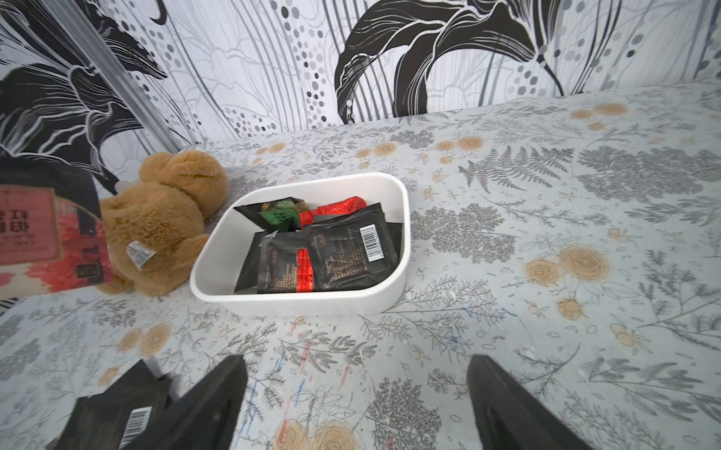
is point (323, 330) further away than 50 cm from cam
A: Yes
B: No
B
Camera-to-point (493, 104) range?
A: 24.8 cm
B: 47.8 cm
B
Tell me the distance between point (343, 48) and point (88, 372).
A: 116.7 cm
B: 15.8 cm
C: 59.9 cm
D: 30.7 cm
C
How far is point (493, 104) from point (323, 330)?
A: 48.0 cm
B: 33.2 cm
A
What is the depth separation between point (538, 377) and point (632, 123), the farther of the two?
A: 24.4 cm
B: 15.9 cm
B
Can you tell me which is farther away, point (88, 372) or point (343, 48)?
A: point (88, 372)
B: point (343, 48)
B
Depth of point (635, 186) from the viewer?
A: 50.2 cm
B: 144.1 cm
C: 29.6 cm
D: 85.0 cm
C
